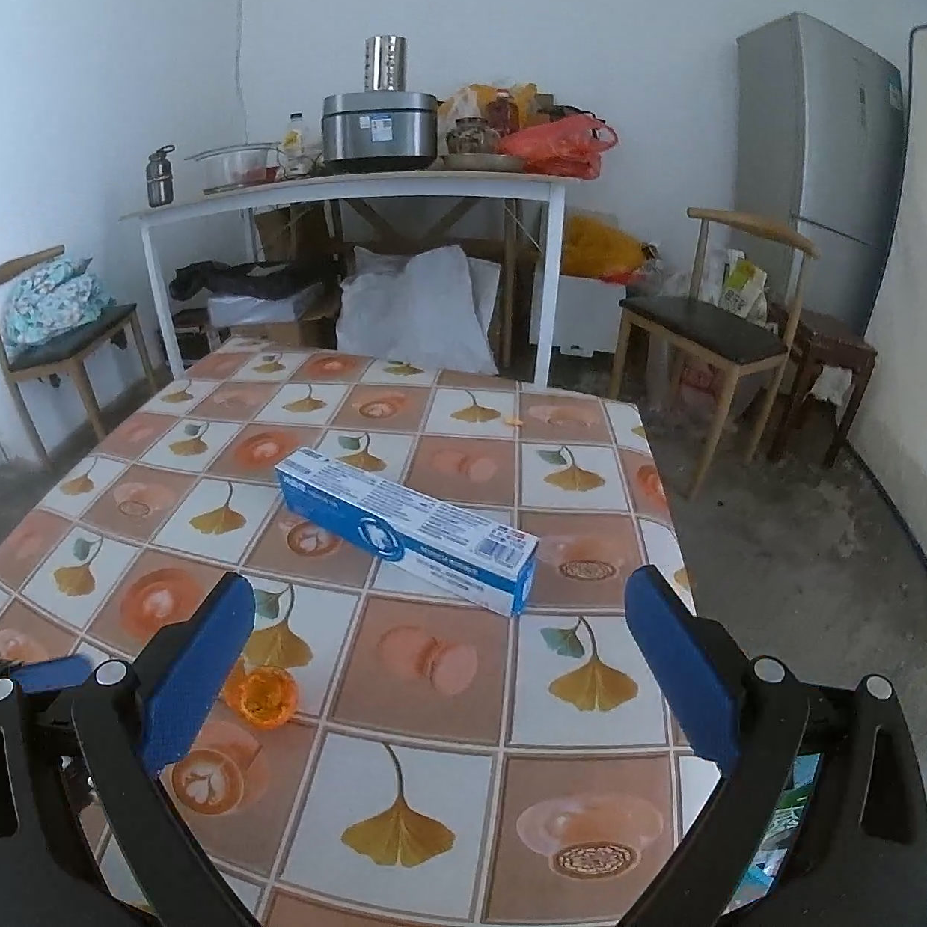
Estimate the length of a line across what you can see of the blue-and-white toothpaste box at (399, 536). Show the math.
Physical size ~ 5.3 cm
Opposite edges: (389, 562), (417, 492)
Size in pixels = sqrt((417 - 389)**2 + (562 - 492)**2) = 75 px
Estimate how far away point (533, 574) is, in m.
0.306
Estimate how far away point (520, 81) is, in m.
1.587
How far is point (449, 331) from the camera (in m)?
1.486
